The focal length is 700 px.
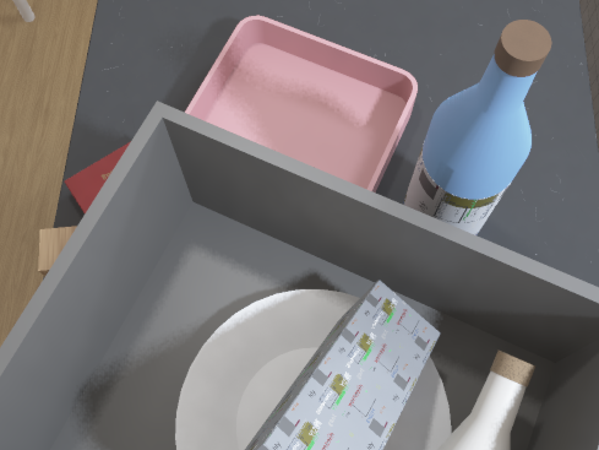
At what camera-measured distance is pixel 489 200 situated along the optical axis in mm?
552

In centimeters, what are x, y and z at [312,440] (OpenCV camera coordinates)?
(0.9, 13.8, 45.1)

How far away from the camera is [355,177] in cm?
71.3

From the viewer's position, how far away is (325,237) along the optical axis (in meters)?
0.62

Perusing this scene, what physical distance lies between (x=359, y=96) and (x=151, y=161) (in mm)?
274

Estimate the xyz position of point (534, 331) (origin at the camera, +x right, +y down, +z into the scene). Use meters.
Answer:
(0.200, 0.091, 0.597)

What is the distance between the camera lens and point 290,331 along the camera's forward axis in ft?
2.12

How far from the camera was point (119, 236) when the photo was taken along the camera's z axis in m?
0.56

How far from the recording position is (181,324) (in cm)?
65.8

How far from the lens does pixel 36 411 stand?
1.820 ft

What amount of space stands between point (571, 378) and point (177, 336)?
34.6cm

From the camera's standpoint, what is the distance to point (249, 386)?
63.2 centimetres

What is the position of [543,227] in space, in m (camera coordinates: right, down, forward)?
(0.242, 0.002, 0.695)

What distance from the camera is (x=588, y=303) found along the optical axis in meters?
0.50
